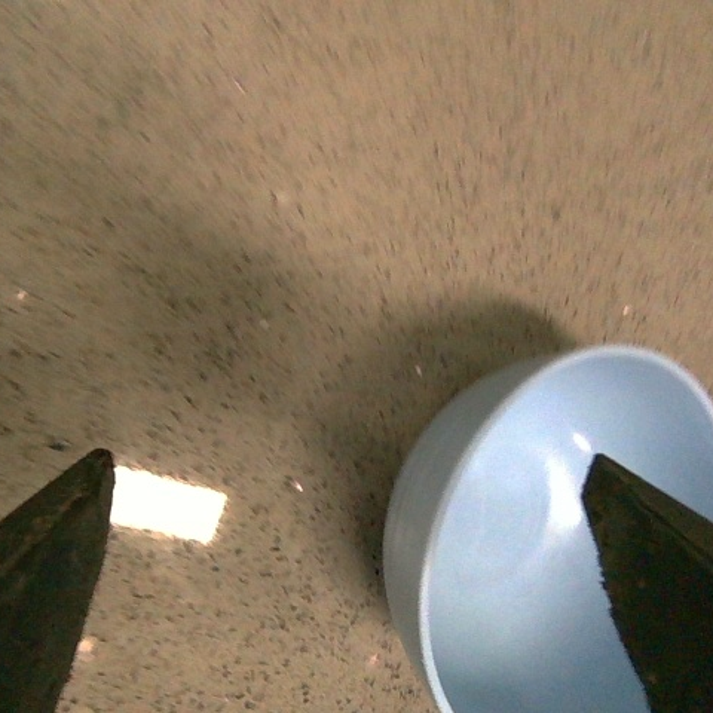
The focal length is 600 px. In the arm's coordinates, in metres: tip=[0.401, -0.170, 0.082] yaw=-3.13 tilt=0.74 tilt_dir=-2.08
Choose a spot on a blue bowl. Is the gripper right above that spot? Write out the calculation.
Blue bowl: pixel (499, 602)
Going straight down, the gripper lands at: (198, 448)
Error right in the picture ≈ 0.117 m
Error up in the picture ≈ -0.057 m
Picture right, in the arm's axes = (cos(yaw), sin(yaw)) = (cos(-3.13), sin(-3.13)) = (-1.000, -0.012)
Picture up, in the arm's axes = (-sin(yaw), cos(yaw)) = (0.012, -1.000)
Move = error right × picture right + error up × picture up = 0.117 × (-1.000, -0.012) + (-0.057) × (0.012, -1.000) = (-0.118, 0.056) m
Goal = tip + move = (0.401, -0.170) + (-0.118, 0.056) = (0.283, -0.114) m
Length of the move = √((-0.118)² + 0.056²) = 0.131 m
Lined up (within 0.02 m)? 0.131 ≥ 0.02, so no
